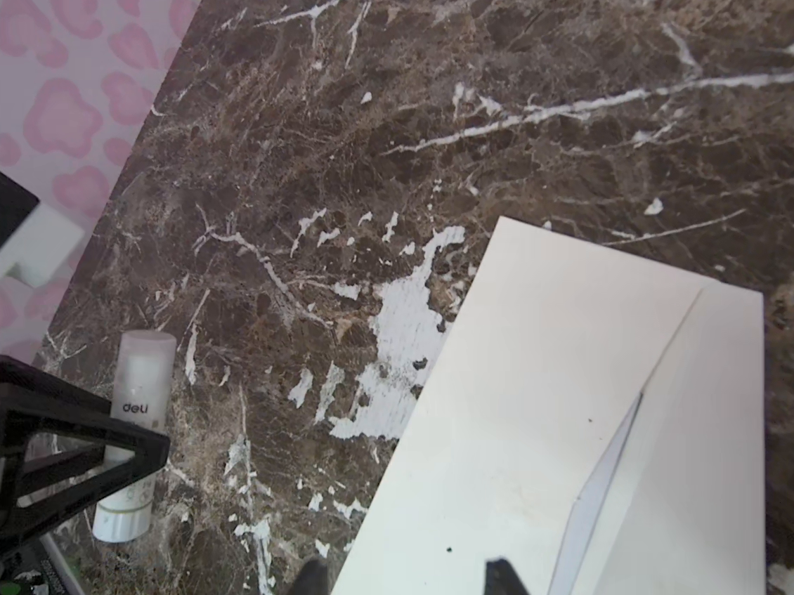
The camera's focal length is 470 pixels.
> Which side of the envelope do I nudge, left or right, so it ends up closer to the middle of the image?
a: left
b: right
b
> In the camera's view, shifting the gripper which way, right or left, would widen the sideways gap to the envelope?
a: right
b: left
b
